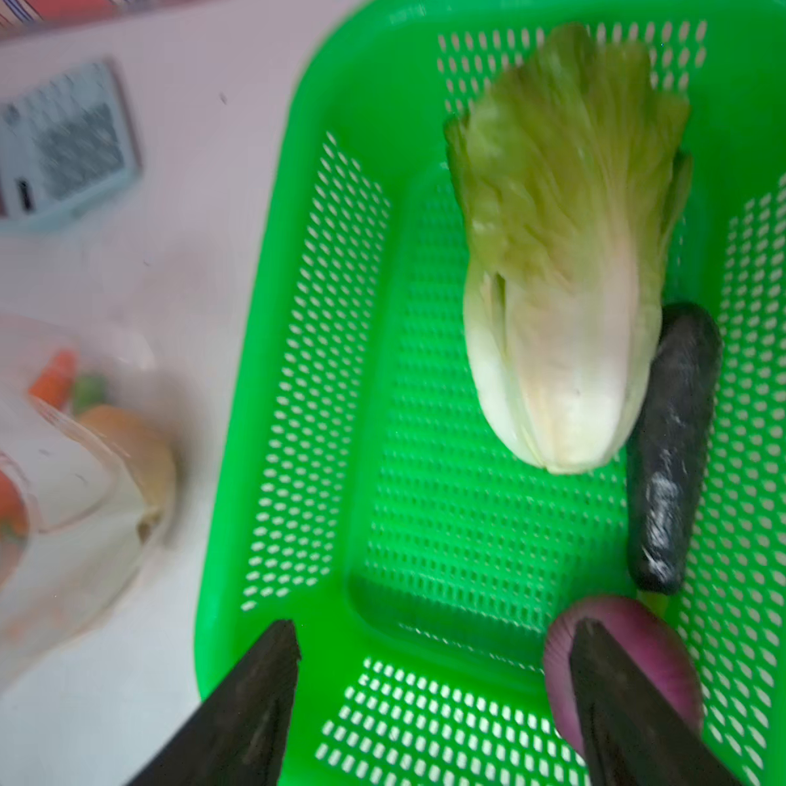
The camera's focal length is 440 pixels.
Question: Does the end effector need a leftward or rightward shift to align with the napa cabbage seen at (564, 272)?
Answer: Right.

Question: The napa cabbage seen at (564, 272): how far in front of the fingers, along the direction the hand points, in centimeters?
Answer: 12.4 cm.

